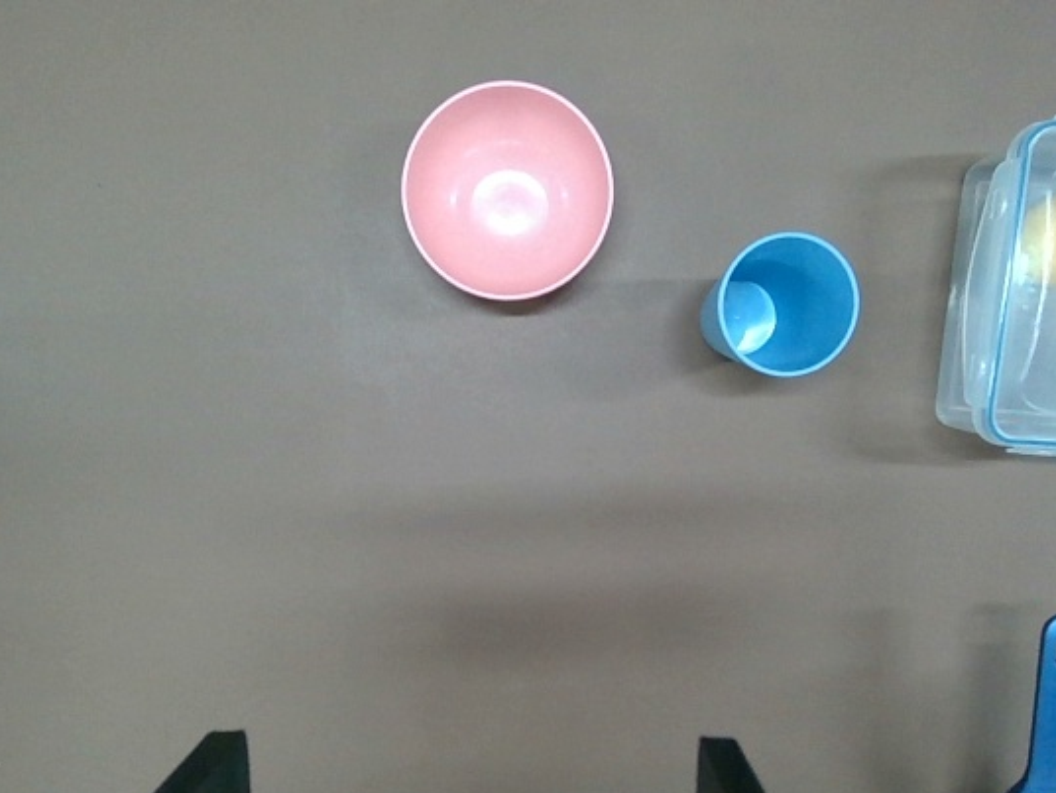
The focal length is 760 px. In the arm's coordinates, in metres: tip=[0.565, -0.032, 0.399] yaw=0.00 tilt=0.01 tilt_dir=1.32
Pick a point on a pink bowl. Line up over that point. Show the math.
Pink bowl: pixel (506, 168)
Spot straight below the gripper: (508, 501)
Error right in the picture ≈ 0.003 m
Error up in the picture ≈ 0.232 m
Picture right, in the arm's axes = (cos(yaw), sin(yaw)) = (cos(0.00), sin(0.00)) = (1.000, 0.000)
Picture up, in the arm's axes = (-sin(yaw), cos(yaw)) = (0.000, 1.000)
Move = error right × picture right + error up × picture up = 0.003 × (1.000, 0.000) + 0.232 × (0.000, 1.000) = (0.003, 0.232) m
New position = tip + move = (0.565, -0.032) + (0.003, 0.232) = (0.568, 0.200) m
Distance to move = √(0.003² + 0.232²) = 0.232 m
Lined up to begin with (within 0.02 m)? 0.232 ≥ 0.02, so no
